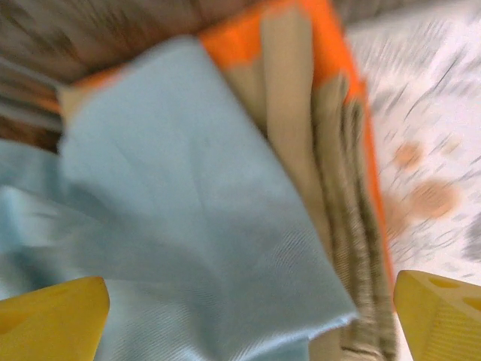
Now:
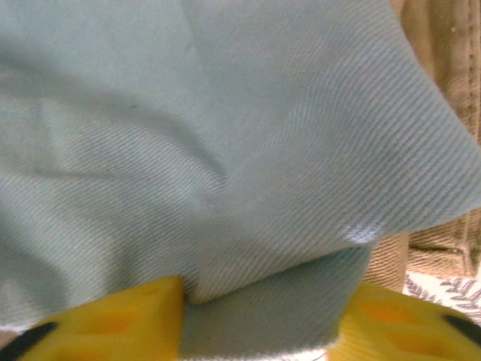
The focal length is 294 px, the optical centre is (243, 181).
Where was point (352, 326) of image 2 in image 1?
on the gripper
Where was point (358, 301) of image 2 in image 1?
on the gripper
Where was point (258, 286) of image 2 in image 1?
out of view
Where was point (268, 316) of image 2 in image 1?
out of view
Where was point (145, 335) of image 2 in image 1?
on the gripper
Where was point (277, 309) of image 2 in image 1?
out of view
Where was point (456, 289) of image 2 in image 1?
out of view
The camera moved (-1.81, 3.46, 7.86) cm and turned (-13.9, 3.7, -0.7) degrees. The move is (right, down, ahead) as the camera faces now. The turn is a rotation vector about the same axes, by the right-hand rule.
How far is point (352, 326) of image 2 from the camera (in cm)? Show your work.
Same point in image 1: it moves with the camera, so can't triangulate
Estimated depth ≈ 6.3 cm
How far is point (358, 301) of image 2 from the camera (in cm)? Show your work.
Same point in image 1: it moves with the camera, so can't triangulate
Estimated depth ≈ 7.1 cm
